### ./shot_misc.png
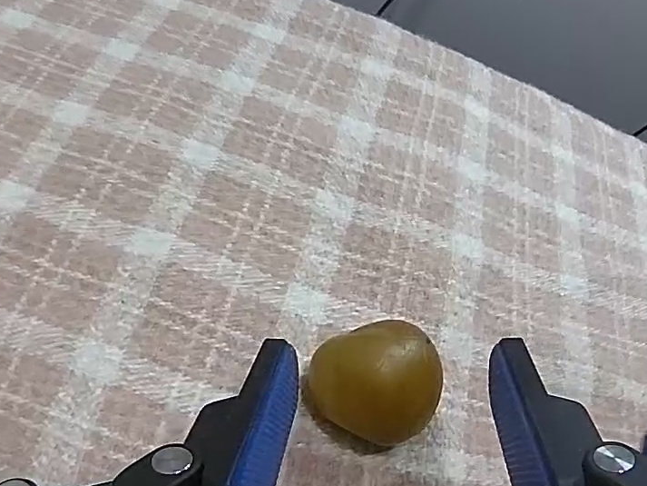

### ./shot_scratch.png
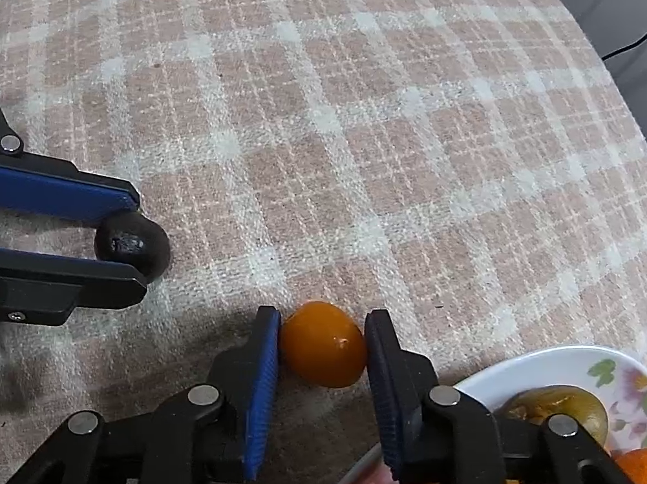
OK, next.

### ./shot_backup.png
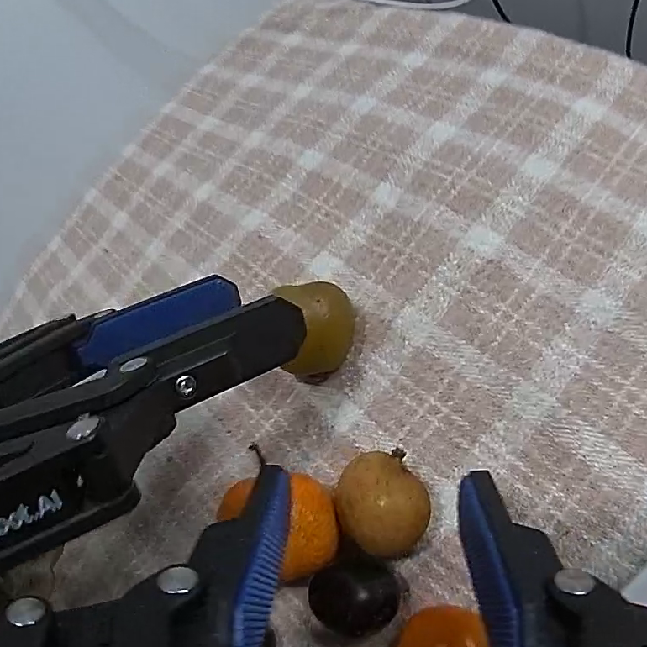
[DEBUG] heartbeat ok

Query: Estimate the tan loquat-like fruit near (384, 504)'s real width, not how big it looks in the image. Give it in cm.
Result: 2.6 cm
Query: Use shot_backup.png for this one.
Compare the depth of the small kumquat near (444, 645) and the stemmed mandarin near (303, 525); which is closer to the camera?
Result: the small kumquat
